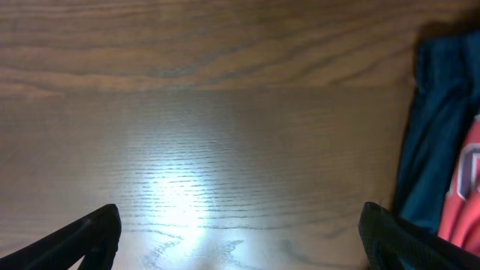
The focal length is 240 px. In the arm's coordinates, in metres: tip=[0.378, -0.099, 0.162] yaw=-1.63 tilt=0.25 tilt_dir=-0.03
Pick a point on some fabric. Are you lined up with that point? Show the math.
Fabric: pixel (447, 94)
Spot straight below the gripper: (239, 137)
Gap right in the image ≈ 0.197 m
Gap up in the image ≈ 0.049 m
Image right, in the arm's axes = (cos(yaw), sin(yaw)) = (cos(-1.63), sin(-1.63)) = (-0.059, -0.998)
Image up, in the arm's axes = (-sin(yaw), cos(yaw)) = (0.998, -0.059)
Move = gap right * image right + gap up * image up = 0.197 * (-0.059, -0.998) + 0.049 * (0.998, -0.059) = (0.037, -0.199) m
Goal = tip + move = (0.378, -0.099) + (0.037, -0.199) = (0.415, -0.298) m
Length of the move = sqrt(0.037^2 + (-0.199)^2) = 0.202 m
Lined up (within 0.02 m)? 0.202 >= 0.02, so no
